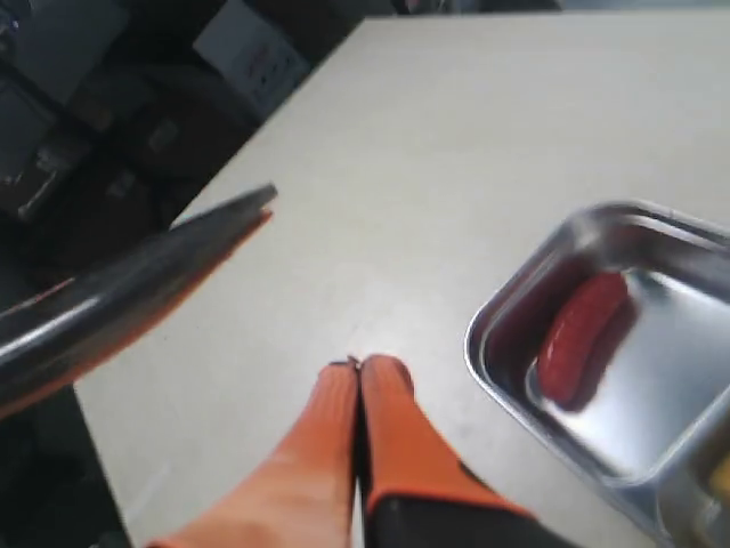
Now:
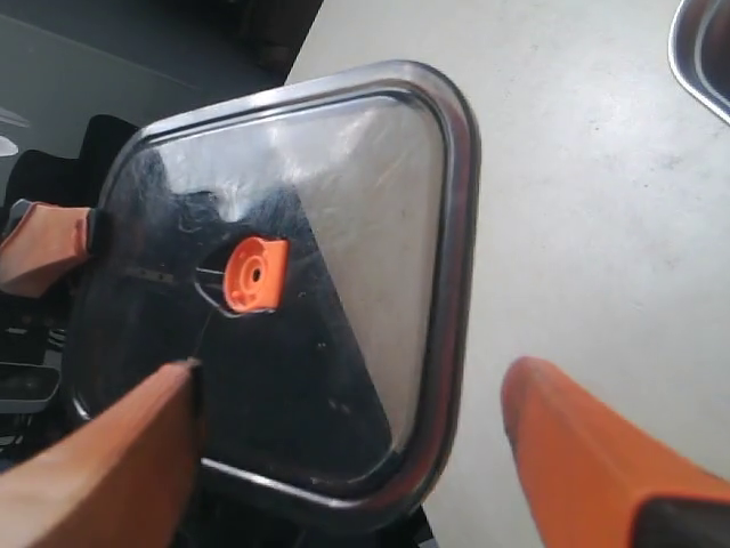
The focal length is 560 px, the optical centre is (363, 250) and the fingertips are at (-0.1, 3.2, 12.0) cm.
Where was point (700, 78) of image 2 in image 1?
[485, 374]
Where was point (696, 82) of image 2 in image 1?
[482, 376]
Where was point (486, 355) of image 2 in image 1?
out of view
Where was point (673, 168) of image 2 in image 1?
[465, 437]
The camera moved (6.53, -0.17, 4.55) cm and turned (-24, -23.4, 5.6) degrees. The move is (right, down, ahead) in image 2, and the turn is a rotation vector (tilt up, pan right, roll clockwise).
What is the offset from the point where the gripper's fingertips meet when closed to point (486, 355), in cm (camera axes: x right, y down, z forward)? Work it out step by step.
Same point in image 1: out of view, so can't triangulate
Depth by eye ≈ 37.1 cm
Right of the camera = (x − centre x) × depth / focal length = (486 − 363) × 37.1 / 560 = 8.1 cm
Down from the camera = (y − centre y) × depth / focal length = (355 − 250) × 37.1 / 560 = 7.0 cm
Offset = (right, down, depth) − fingertips = (8.1, 7.0, 37.1) − (-0.1, 3.2, 12.0) = (8.2, 3.8, 25.1) cm
Between the fingers? no
